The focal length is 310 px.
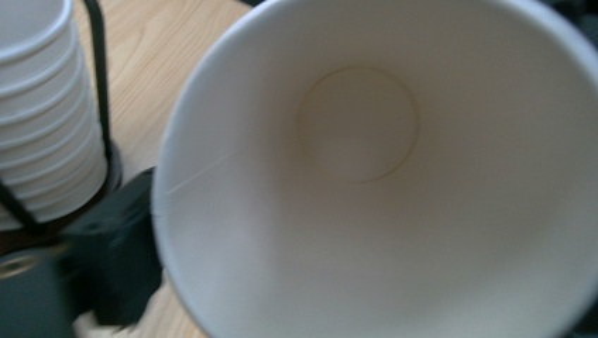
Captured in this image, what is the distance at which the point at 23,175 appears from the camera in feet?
0.479

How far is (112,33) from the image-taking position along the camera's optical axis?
0.315m

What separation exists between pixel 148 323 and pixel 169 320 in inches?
0.46

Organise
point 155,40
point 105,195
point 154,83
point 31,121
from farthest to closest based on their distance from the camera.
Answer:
point 155,40 → point 154,83 → point 105,195 → point 31,121

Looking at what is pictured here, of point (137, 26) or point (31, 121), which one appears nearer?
point (31, 121)

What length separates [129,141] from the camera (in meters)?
0.245

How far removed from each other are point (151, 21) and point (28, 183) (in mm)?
265

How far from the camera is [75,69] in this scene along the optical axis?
0.143 metres

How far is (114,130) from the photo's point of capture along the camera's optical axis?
247mm

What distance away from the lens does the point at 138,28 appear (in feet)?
1.093

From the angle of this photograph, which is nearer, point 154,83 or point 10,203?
point 10,203

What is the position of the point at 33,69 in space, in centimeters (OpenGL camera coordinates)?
(-10.5, 3.9, -12.0)

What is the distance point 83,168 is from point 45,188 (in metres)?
0.022

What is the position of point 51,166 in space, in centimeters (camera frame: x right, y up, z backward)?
(-12.7, 0.1, -15.5)

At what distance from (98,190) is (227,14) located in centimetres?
30.7

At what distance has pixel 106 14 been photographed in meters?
0.329

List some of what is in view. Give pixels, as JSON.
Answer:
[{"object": "cup", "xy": [360, 211]}]

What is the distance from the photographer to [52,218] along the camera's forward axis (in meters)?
0.181
